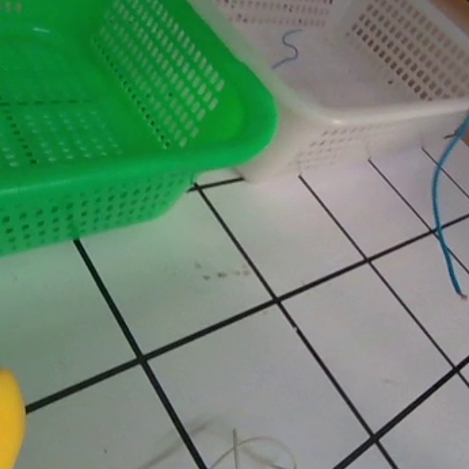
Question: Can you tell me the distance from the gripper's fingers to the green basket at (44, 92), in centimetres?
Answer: 34.0 cm.

